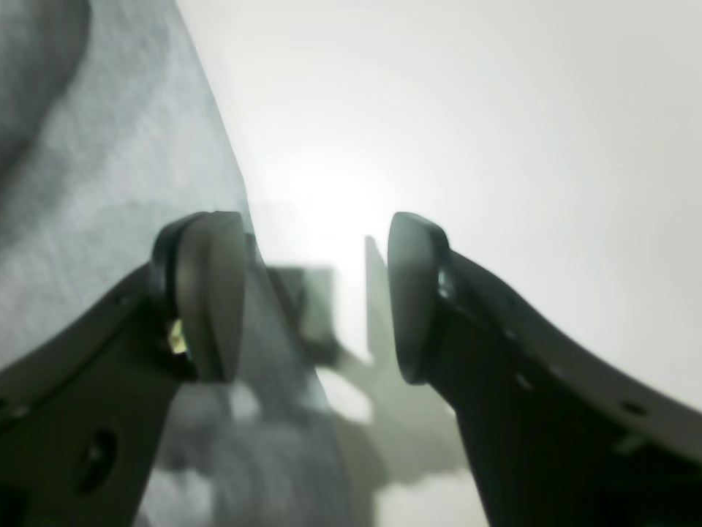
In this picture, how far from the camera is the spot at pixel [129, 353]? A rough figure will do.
~0.07 meters.
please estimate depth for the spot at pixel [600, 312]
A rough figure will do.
~0.17 meters.
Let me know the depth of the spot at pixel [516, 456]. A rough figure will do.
~0.07 meters.
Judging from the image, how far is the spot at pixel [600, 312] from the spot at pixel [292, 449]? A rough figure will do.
~0.14 meters.
